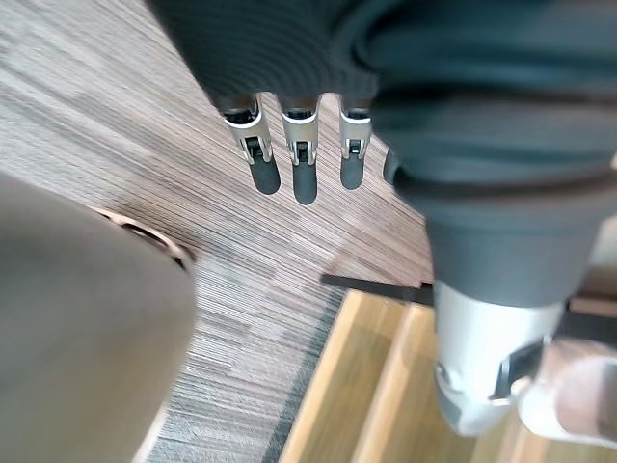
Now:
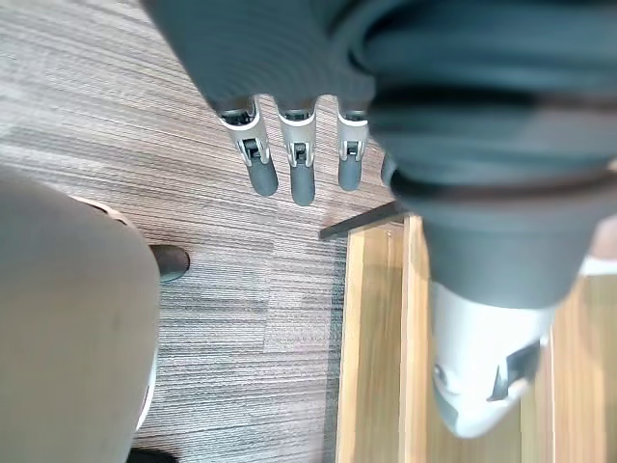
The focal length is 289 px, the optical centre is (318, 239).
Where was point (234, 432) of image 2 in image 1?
[172, 445]
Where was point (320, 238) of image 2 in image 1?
[320, 281]
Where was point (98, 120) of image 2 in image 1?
[160, 112]
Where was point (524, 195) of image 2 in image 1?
on the gripper
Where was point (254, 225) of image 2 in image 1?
[265, 250]
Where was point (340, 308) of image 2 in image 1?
[316, 354]
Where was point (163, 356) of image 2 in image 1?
hidden
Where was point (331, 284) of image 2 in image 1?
[314, 327]
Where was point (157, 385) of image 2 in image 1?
hidden
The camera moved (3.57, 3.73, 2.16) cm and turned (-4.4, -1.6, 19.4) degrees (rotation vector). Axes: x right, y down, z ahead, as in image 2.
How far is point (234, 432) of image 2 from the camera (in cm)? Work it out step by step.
In image 1: (172, 445)
Lens distortion: small
With the camera's turn undone = (172, 445) rotated by (4.4, 1.6, -19.4) degrees = (257, 444)
Shift in x = 257 - 234 = 23 px
Pixels from centre = 257 - 318 = -61 px
Depth = (focal length * move right - pixels from centre * move ahead) / shift = (289 * 3.57 - (-61) * 2.16) / 23 = (1031.73 - (-131.76)) / 23 = 1163.49 / 23 = 50.6 cm
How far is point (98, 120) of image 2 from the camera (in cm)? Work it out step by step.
In image 1: (160, 112)
Lens distortion: small
With the camera's turn undone = (160, 112) rotated by (4.4, 1.6, -19.4) degrees = (129, 148)
Shift in x = 129 - 98 = 31 px
Pixels from centre = 129 - 318 = -189 px
Depth = (focal length * move right - pixels from centre * move ahead) / shift = (289 * 3.57 - (-189) * 2.16) / 31 = (1031.73 - (-408.24)) / 31 = 1439.97 / 31 = 46.5 cm
